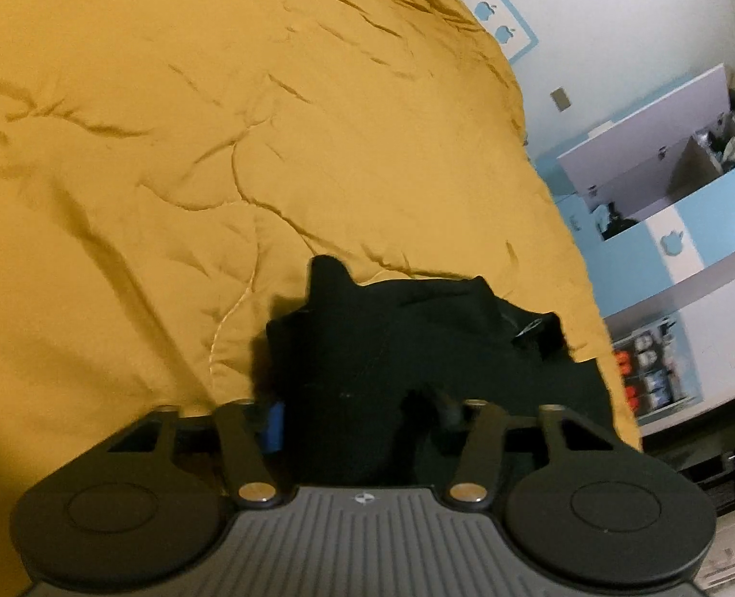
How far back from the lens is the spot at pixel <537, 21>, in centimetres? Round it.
approximately 140 cm

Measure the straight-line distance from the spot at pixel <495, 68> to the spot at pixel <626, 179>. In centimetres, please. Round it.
approximately 120 cm

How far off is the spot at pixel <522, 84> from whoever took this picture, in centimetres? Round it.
approximately 177 cm

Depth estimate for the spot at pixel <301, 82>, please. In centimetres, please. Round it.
approximately 29 cm

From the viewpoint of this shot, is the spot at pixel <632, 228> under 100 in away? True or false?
true

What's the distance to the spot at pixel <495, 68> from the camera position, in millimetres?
approximately 1360 mm

